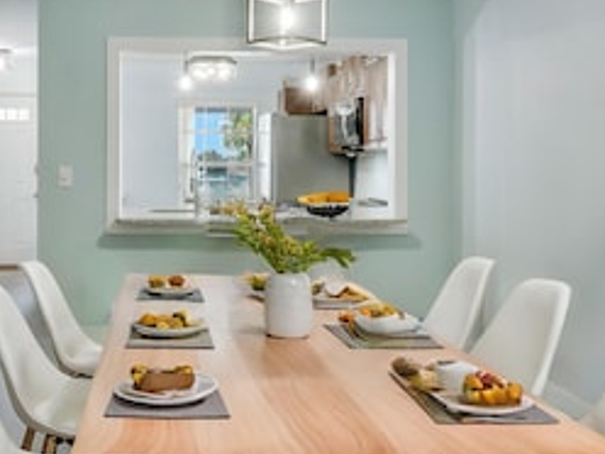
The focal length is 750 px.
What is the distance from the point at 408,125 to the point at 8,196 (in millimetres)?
5161

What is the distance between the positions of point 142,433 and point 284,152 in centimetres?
480

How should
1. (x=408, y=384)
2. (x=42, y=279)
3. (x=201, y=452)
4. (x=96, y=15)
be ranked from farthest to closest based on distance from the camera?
(x=96, y=15), (x=42, y=279), (x=408, y=384), (x=201, y=452)

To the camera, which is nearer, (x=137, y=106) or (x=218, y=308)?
(x=218, y=308)

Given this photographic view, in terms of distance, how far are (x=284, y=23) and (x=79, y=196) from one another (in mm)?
2240

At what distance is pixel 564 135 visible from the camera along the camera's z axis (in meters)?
3.94

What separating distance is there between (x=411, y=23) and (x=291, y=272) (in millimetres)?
3216

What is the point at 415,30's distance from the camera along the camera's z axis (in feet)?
16.8

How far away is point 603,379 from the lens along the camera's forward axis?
3.69 meters

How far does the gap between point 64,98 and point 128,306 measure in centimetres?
232

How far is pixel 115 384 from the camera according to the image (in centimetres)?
173

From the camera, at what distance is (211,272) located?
4.92 m

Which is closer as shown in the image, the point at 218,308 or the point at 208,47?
the point at 218,308

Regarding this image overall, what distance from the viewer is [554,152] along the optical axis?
4.02 metres

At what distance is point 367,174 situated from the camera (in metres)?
6.13

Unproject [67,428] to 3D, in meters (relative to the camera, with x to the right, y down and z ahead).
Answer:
(-0.73, 0.61, 2.26)

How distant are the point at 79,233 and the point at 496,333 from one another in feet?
9.39

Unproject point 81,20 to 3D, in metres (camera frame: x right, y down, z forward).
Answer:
(-1.43, -1.33, 4.60)

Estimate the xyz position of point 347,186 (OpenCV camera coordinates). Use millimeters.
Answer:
(341, -351, 6435)

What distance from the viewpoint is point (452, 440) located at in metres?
1.51

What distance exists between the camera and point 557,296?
2.48 meters

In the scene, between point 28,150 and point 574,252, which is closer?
point 574,252

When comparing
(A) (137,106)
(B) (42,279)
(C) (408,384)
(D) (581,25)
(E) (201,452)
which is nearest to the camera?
(E) (201,452)
